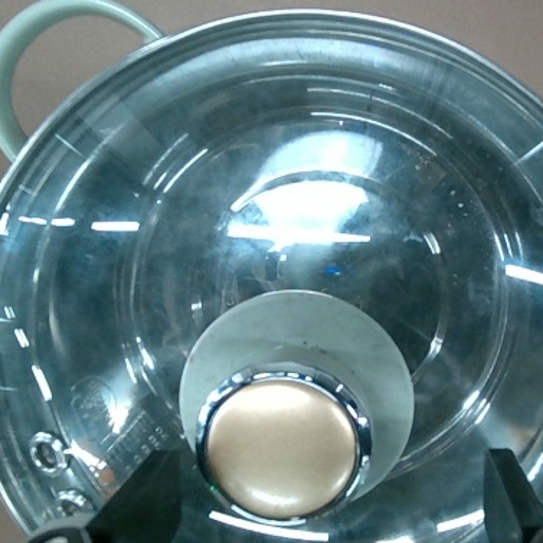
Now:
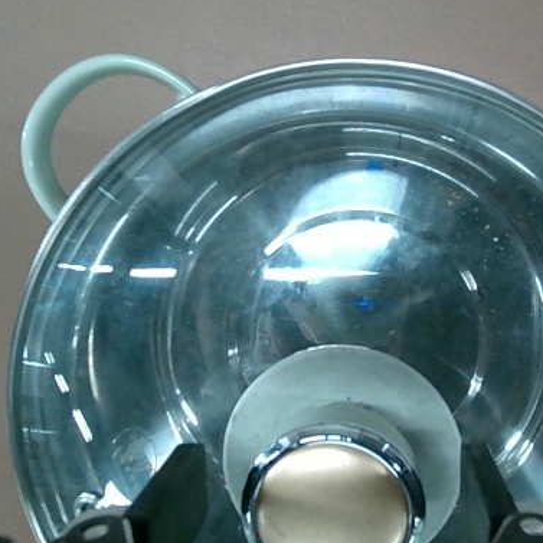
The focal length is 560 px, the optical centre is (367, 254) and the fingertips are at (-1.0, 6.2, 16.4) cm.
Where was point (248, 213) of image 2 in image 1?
[215, 169]
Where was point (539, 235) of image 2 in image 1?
[503, 203]
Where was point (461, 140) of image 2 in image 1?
[428, 101]
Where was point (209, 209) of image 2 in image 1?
[177, 161]
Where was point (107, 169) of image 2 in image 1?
[65, 114]
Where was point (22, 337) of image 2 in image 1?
out of view
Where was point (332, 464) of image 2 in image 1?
[285, 401]
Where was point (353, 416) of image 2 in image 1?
[308, 357]
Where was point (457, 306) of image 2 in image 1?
[420, 268]
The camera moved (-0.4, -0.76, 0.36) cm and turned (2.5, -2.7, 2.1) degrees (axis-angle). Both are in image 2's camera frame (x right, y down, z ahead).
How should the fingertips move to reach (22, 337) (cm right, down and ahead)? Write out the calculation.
Same point in image 1: out of view, so can't triangulate
Depth ≈ 19.6 cm
Right of the camera ≈ -12.2 cm
Down from the camera ≈ 3.0 cm
From the fingertips = (right, down, depth) - fingertips = (-12.2, 3.0, 19.6) - (-1.0, 6.2, 16.4) = (-11.2, -3.2, 3.2) cm
Is that point where the fingertips would close? no
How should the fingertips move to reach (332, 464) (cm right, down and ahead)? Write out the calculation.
Same point in image 1: (285, 401)
Lens distortion: small
Without the rotation = (285, 401) rotated by (-2.5, 2.7, -2.1) degrees = (317, 429)
Shift in y = 429 - 464 = -35 px
Pixels from centre = 429 - 254 = 175 px
Depth = (focal length * move down - pixels from centre * move ahead) / shift = (560 * (-0.76) - 175 * 0.36) / (-35) = (-425.6 - 63) / (-35) = -488.6 / (-35) = 14.0 cm
Right of the camera = (x - centre x) * depth / focal length = (332 - 367) * 14.0 / 560 = -0.9 cm
Down from the camera = (y - centre y) * depth / focal length = (464 - 254) * 14.0 / 560 = 5.2 cm
From the fingertips = (right, down, depth) - fingertips = (-0.9, 5.2, 14.0) - (-1.0, 6.2, 16.4) = (0.1, -1.0, -2.4) cm
Is that point where the fingertips would close? maybe
